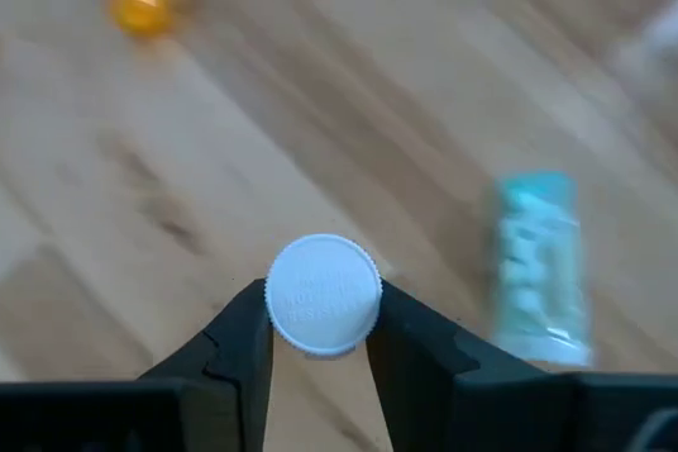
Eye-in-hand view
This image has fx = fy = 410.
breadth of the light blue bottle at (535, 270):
32 mm
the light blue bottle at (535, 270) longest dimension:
67 mm
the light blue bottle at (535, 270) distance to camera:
147 mm
